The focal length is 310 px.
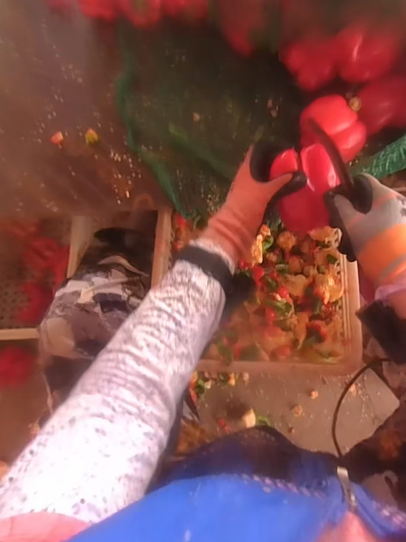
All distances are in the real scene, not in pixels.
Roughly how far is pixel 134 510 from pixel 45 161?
1.692 ft

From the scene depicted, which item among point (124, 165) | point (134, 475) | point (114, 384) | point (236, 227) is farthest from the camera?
point (124, 165)

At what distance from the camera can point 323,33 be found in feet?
1.421

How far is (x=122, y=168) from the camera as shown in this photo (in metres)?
0.517

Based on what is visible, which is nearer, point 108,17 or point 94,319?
point 94,319

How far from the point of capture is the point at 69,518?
19.8 cm

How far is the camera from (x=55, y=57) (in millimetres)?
574

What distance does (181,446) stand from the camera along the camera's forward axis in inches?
17.08

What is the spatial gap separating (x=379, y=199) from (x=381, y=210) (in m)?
0.015

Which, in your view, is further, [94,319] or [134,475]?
[94,319]

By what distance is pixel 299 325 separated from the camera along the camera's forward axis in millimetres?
546

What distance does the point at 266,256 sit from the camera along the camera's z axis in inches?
23.75

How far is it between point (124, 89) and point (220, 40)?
208 mm

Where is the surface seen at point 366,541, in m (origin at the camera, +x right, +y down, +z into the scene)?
(0.105, 0.170, 0.203)

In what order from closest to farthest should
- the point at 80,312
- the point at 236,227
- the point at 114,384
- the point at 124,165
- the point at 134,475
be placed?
1. the point at 134,475
2. the point at 114,384
3. the point at 236,227
4. the point at 80,312
5. the point at 124,165

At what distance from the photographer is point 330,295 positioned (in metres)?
0.521

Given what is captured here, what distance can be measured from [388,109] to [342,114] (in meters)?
0.089

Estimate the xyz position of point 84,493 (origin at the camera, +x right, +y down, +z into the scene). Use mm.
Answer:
(-72, 136, 212)

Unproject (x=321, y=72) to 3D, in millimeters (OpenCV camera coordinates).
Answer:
(191, -321, 455)

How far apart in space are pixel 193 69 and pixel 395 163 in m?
0.381

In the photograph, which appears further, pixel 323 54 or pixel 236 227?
pixel 323 54

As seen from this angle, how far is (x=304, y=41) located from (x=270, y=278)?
39.9cm

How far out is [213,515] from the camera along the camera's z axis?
0.665ft
